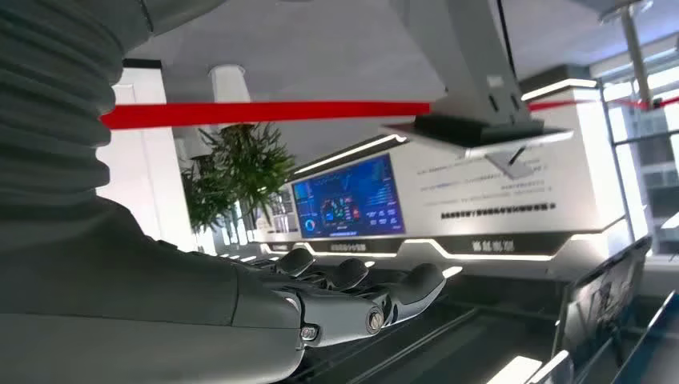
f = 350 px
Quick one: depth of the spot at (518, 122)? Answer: About 37 inches
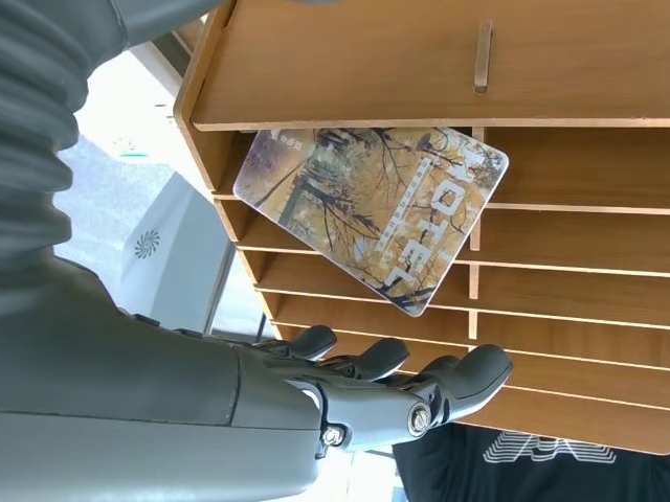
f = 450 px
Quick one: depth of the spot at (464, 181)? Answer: About 5 inches
